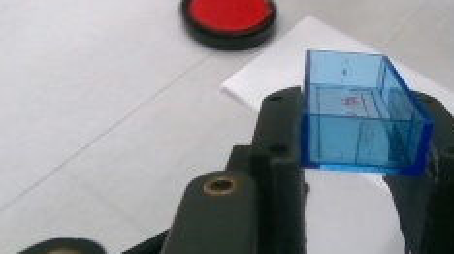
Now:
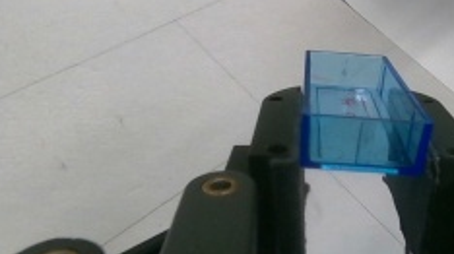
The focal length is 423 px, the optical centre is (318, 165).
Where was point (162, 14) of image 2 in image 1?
[44, 161]
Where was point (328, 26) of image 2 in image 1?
[228, 132]
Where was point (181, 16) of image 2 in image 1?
[66, 158]
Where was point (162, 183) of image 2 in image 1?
out of view
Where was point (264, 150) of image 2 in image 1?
on the gripper
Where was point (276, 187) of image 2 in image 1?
on the gripper
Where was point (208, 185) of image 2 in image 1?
on the gripper
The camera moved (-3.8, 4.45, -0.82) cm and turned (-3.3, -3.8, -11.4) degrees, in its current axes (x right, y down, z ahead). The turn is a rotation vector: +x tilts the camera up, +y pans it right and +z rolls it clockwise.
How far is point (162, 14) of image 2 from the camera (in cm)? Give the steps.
Same point in image 1: (44, 161)
Lens distortion: small
With the camera's turn undone = (44, 161) rotated by (3.3, 3.8, 11.4) degrees = (89, 88)
Shift in y = 88 - 14 = 74 px
Pixels from centre = 88 - 165 = -77 px
Depth = (focal length * move down - pixels from centre * move ahead) / shift = (423 * 4.45 - (-77) * (-0.82)) / 74 = (1882.35 - 63.14) / 74 = 1819.21 / 74 = 24.6 cm
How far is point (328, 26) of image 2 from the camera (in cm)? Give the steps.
Same point in image 1: (228, 132)
Lens distortion: small
With the camera's turn undone = (228, 132) rotated by (3.3, 3.8, 11.4) degrees = (267, 94)
Shift in y = 94 - 26 = 68 px
Pixels from centre = 94 - 165 = -71 px
Depth = (focal length * move down - pixels from centre * move ahead) / shift = (423 * 4.45 - (-71) * (-0.82)) / 68 = (1882.35 - 58.22) / 68 = 1824.13 / 68 = 26.8 cm
